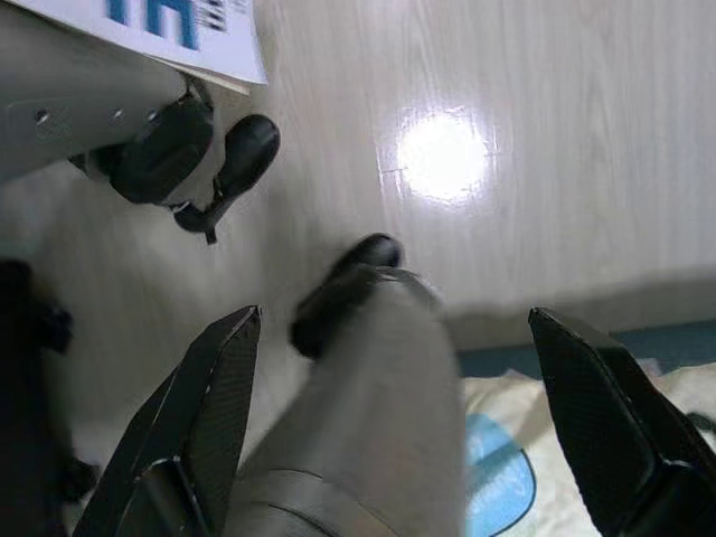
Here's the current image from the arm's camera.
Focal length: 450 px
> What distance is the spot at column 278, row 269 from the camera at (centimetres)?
64.0 centimetres.
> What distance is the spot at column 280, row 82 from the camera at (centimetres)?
59.7 centimetres.
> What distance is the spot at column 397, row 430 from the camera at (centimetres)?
15.7 centimetres.
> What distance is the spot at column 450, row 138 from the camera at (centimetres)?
60.4 centimetres.
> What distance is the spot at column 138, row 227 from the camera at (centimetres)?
63.9 centimetres.
